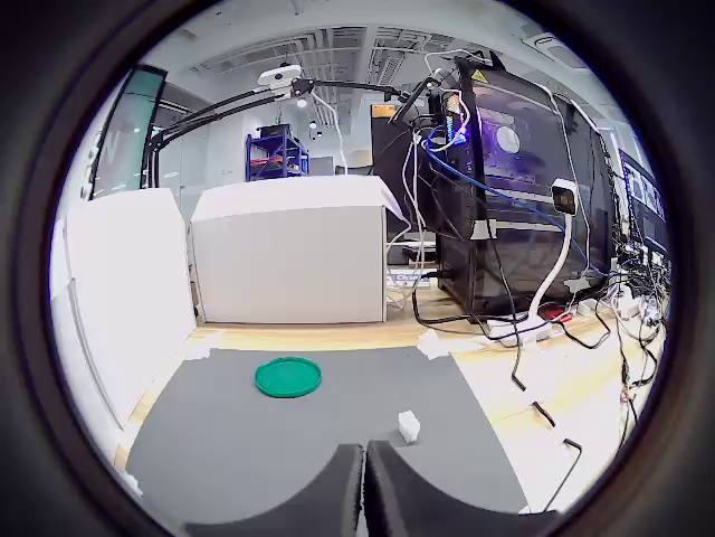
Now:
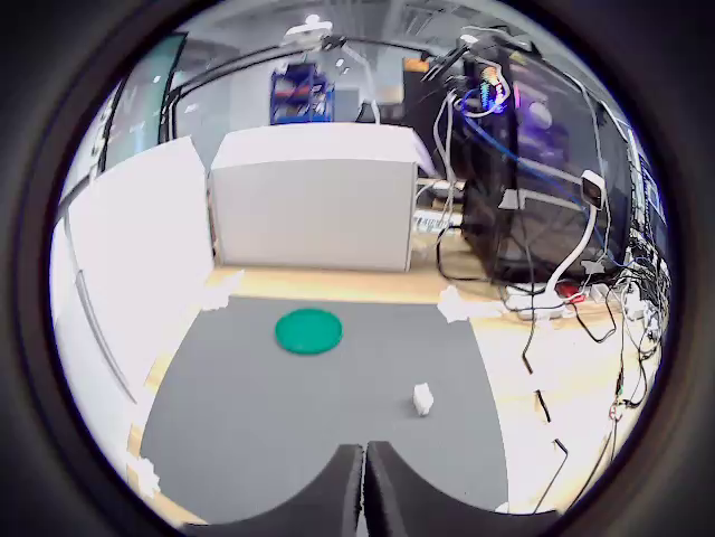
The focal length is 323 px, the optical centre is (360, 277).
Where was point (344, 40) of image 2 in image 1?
[313, 83]
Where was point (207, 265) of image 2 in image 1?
[188, 324]
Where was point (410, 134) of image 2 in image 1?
[378, 181]
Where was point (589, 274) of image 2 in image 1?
[573, 293]
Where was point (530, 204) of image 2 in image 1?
[502, 234]
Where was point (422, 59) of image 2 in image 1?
[387, 99]
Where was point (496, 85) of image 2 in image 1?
[460, 113]
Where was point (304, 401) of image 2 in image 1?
[286, 436]
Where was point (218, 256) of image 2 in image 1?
[200, 317]
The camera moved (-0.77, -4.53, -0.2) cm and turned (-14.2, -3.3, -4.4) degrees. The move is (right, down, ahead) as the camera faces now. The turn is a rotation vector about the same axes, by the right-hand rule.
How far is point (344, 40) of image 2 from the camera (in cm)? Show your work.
In image 1: (313, 83)
Lens distortion: too large to triangulate
Estimated depth ≈ 35.5 cm
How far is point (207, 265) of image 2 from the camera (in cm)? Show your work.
In image 1: (188, 324)
Lens distortion: too large to triangulate
Estimated depth ≈ 49.8 cm
